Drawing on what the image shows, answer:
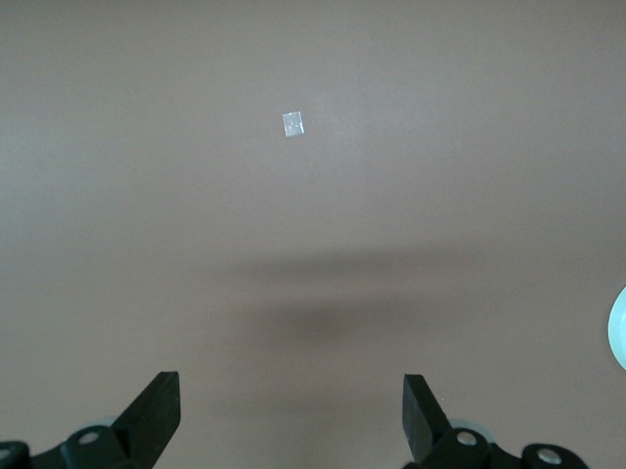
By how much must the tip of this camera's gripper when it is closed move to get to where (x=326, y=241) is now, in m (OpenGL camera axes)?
(0.024, 0.058, -0.356)

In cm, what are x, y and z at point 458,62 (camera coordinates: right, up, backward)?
(17.6, 21.9, -46.7)

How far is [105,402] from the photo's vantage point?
0.594 meters

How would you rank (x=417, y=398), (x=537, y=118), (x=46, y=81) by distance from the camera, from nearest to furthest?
(x=417, y=398), (x=537, y=118), (x=46, y=81)

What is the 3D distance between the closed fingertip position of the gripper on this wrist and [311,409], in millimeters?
452

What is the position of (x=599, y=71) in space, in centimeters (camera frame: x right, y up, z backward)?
(34.4, 20.3, -45.8)

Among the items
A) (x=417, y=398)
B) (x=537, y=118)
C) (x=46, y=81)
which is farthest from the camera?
(x=46, y=81)

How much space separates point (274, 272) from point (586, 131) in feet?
1.449

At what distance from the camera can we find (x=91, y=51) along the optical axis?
0.495 metres

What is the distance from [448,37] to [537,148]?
0.179m

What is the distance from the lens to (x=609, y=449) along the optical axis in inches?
21.60

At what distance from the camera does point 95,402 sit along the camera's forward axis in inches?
23.44

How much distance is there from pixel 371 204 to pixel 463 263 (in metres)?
0.149

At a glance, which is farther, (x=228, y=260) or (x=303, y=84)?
(x=228, y=260)

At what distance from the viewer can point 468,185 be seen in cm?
49.3

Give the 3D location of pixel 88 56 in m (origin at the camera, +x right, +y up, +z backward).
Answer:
(-0.301, 0.242, -0.496)

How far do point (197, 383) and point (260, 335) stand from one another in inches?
5.14

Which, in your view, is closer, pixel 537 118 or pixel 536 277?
pixel 537 118

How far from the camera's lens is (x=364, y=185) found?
503 mm

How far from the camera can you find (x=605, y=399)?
1.756 ft

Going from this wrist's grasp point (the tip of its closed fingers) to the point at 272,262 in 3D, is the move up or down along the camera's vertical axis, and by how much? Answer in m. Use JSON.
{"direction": "up", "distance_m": 0.029}

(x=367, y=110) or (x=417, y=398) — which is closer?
(x=417, y=398)

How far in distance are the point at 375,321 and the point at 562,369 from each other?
10.79 inches

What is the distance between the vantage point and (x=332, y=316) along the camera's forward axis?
540mm

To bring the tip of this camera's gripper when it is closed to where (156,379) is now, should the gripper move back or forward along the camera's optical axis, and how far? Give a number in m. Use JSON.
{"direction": "back", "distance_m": 0.023}

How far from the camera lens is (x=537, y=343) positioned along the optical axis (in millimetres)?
527

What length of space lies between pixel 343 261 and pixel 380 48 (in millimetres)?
277
